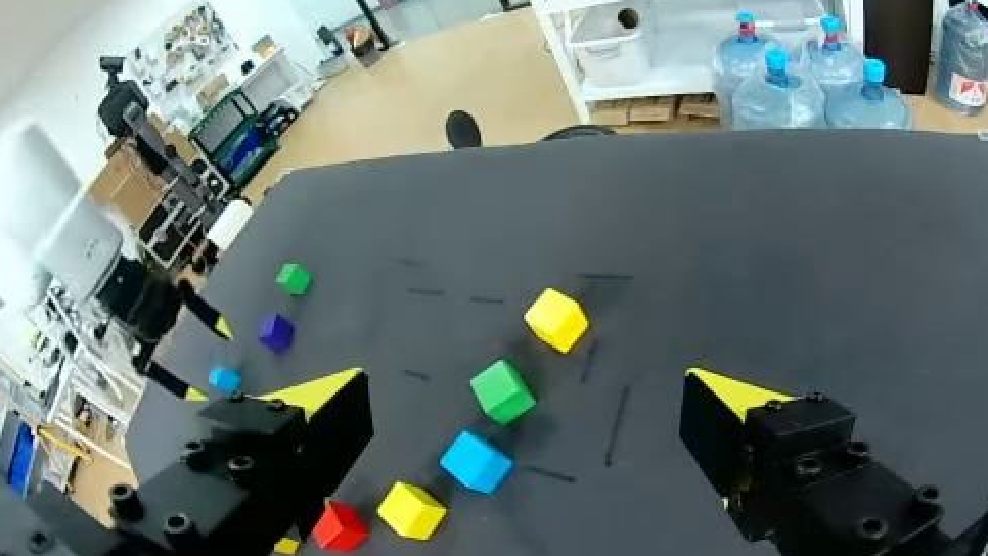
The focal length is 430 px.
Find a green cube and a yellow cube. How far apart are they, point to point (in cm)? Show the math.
Green cube: at (502, 393), depth ≈ 27.4 cm
Yellow cube: at (557, 319), depth ≈ 29.7 cm
Offset in the image plane ≈ 6.0 cm
Depth offset = 29.7 − 27.4 = 2.3 cm
Straight-line distance = √(offset in the image plane² + depth offset²) = √(6.0² + 2.3²) = 6.4 cm
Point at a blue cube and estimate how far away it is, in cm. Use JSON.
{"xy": [471, 458], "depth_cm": 24.6}
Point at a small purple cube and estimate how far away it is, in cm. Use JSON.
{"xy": [275, 330], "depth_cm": 42.2}
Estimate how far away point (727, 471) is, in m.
0.08
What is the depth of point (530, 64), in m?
2.50
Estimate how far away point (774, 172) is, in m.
0.35
